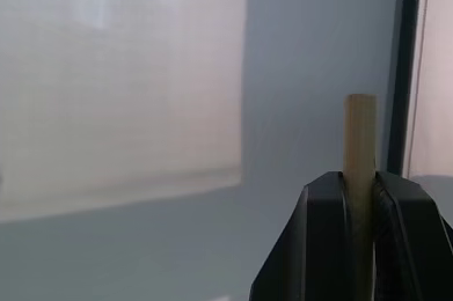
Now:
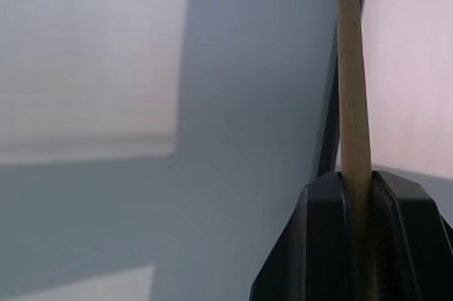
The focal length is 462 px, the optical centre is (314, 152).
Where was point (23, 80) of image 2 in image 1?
[96, 123]
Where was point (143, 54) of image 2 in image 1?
[205, 86]
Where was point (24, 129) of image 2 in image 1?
[100, 170]
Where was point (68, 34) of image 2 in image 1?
[134, 74]
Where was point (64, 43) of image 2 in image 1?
[130, 83]
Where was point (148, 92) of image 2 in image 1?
[212, 122]
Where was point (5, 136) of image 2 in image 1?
[83, 178]
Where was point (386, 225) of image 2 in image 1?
on the gripper
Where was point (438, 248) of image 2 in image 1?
on the gripper
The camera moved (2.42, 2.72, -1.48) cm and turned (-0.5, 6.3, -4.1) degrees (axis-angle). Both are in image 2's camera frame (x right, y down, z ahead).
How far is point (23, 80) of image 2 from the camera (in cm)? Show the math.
In image 1: (96, 123)
Lens distortion: small
With the camera's turn undone = (96, 123) rotated by (0.5, -6.3, 4.1) degrees = (33, 99)
Parallax in y = 99 - 80 = 19 px
Pixels from centre = 99 - 152 = -53 px
Depth = (focal length * move down - pixels from centre * move ahead) / parallax = (462 * 2.72 - (-53) * (-1.48)) / 19 = (1256.64 - 78.44) / 19 = 1178.2 / 19 = 62.0 cm
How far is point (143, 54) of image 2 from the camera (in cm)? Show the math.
In image 1: (205, 86)
Lens distortion: small
With the camera's turn undone = (205, 86) rotated by (0.5, -6.3, 4.1) degrees = (155, 70)
Parallax in y = 70 - 54 = 16 px
Pixels from centre = 70 - 152 = -82 px
Depth = (focal length * move down - pixels from centre * move ahead) / parallax = (462 * 2.72 - (-82) * (-1.48)) / 16 = (1256.64 - 121.36) / 16 = 1135.28 / 16 = 71.0 cm
